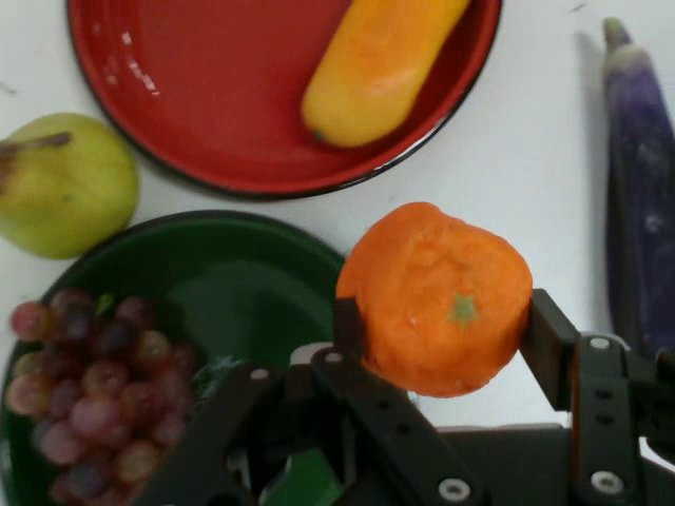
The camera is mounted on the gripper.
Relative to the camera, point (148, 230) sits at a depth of 33.8 centimeters.
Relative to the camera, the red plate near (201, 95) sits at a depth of 36.4 centimeters.
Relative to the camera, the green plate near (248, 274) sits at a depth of 35.4 centimeters.
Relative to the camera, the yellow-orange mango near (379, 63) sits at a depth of 31.4 centimeters.
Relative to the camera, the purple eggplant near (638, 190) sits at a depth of 31.0 centimeters.
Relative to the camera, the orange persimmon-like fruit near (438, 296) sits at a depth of 17.8 centimeters.
